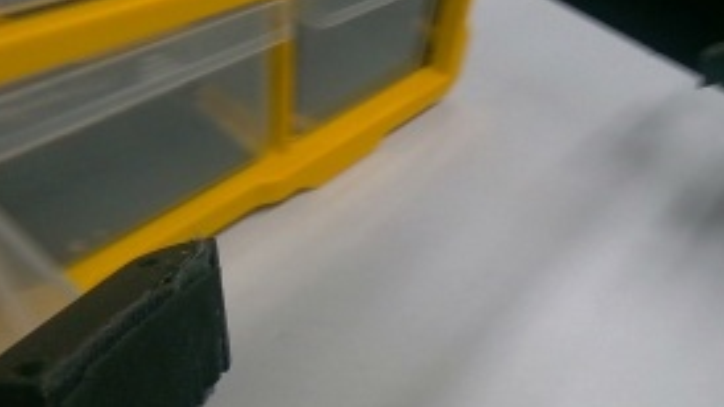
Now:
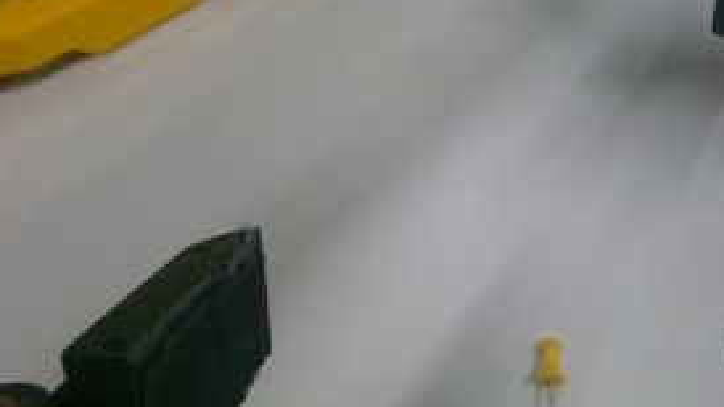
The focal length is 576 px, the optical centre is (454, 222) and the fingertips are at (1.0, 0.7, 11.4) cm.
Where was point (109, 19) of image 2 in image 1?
[326, 166]
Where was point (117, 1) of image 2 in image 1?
[333, 154]
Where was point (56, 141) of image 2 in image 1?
[291, 254]
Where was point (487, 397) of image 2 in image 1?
out of view
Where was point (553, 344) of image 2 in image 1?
out of view
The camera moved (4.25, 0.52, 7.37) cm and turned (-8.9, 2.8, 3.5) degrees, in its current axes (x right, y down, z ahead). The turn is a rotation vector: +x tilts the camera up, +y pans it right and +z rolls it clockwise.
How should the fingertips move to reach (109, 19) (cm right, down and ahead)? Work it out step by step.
Match in image 1: (326, 166)
Lens distortion: small
With the camera's turn undone = (326, 166) rotated by (8.9, -2.8, -3.5) degrees = (286, 82)
Shift in x = 286 - 109 = 177 px
Pixels from centre = 286 - 454 = -168 px
Depth = (focal length * move right - pixels from centre * move ahead) / shift = (576 * 4.25 - (-168) * 7.37) / 177 = (2448 - (-1238.16)) / 177 = 3686.16 / 177 = 20.8 cm
Right of the camera ≈ -12.6 cm
Down from the camera ≈ -7.4 cm
From the fingertips = (right, down, depth) - fingertips = (-12.6, -7.4, 20.8) - (1.0, 0.7, 11.4) = (-13.6, -8.1, 9.4) cm
Between the fingers? no
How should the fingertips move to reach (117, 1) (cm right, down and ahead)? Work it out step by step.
Match in image 1: (333, 154)
Lens distortion: small
With the camera's turn undone = (333, 154) rotated by (8.9, -2.8, -3.5) degrees = (292, 68)
Shift in x = 292 - 117 = 175 px
Pixels from centre = 292 - 454 = -162 px
Depth = (focal length * move right - pixels from centre * move ahead) / shift = (576 * 4.25 - (-162) * 7.37) / 175 = (2448 - (-1193.94)) / 175 = 3641.94 / 175 = 20.8 cm
Right of the camera ≈ -12.3 cm
Down from the camera ≈ -8.1 cm
From the fingertips = (right, down, depth) - fingertips = (-12.3, -8.1, 20.8) - (1.0, 0.7, 11.4) = (-13.3, -8.8, 9.4) cm
Between the fingers? no
